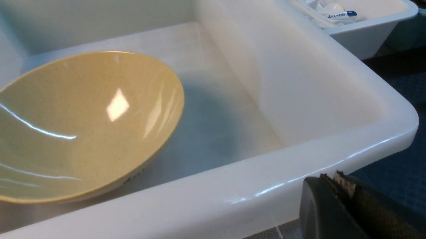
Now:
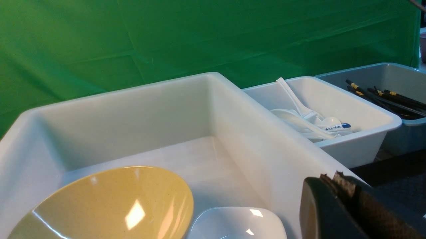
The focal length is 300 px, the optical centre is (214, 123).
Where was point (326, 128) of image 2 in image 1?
[328, 16]
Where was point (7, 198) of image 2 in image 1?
out of view
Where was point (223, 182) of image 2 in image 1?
[209, 74]
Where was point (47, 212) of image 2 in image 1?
[12, 100]
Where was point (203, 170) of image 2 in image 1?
[188, 60]
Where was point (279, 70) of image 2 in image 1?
out of view
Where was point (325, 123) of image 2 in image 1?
[327, 10]
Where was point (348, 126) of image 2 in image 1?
[354, 14]
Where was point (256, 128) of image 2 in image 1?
[251, 12]
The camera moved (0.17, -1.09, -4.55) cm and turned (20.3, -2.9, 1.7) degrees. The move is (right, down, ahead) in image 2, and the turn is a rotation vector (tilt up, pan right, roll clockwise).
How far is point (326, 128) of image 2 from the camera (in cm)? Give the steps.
Match in image 1: (328, 16)
Lens distortion: small
Corrected for the turn = (328, 16) rotated by (-20.3, 2.9, -1.7) degrees = (337, 122)
Shift in x = 337 - 326 = 11 px
Pixels from centre = 337 - 214 = 123 px
Depth = (focal length * move right - pixels from centre * move ahead) / shift = (300 * 0.17 - 123 * (-4.55)) / 11 = (51 - (-559.65)) / 11 = 610.65 / 11 = 55.5 cm
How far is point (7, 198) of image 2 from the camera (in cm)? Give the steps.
Match in image 1: out of view, so can't triangulate
Depth by eye: about 39.6 cm
